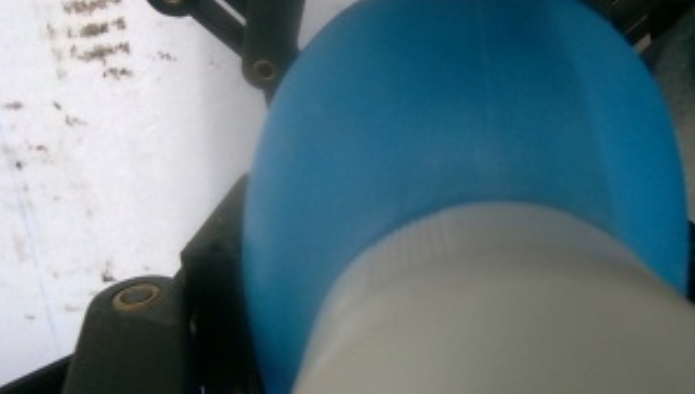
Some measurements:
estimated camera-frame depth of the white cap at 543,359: 5.3 cm
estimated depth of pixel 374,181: 8.1 cm
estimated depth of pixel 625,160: 8.1 cm
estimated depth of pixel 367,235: 8.0 cm
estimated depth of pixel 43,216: 29.1 cm
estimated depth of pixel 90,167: 27.8 cm
